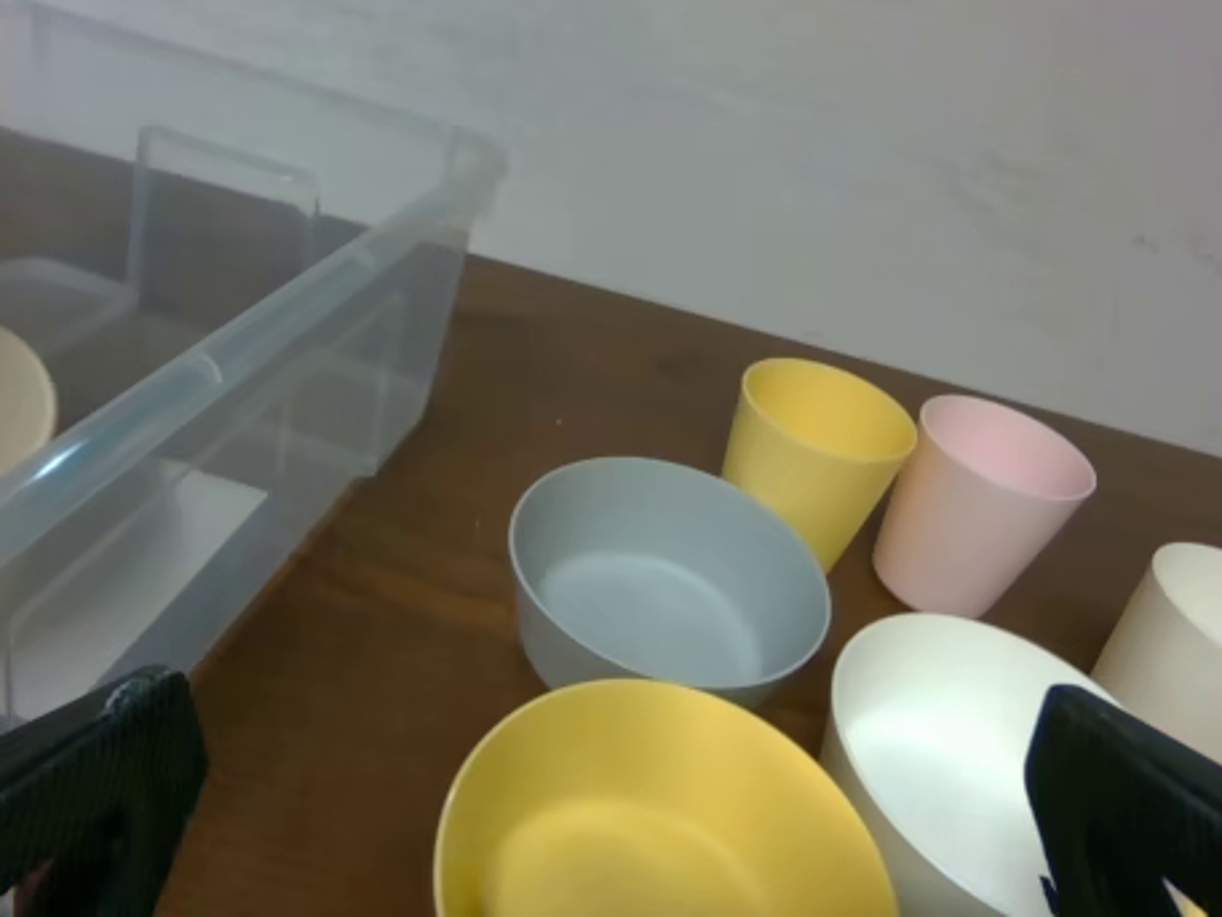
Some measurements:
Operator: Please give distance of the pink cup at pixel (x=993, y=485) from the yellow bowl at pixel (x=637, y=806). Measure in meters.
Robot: It comes to 0.186 m.
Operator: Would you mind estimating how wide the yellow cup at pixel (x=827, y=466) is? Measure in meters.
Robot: 0.068 m wide.
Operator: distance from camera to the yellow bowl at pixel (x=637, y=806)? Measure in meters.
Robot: Its depth is about 0.270 m.
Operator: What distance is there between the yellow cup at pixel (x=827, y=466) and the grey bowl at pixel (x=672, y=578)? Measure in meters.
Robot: Close to 0.082 m.
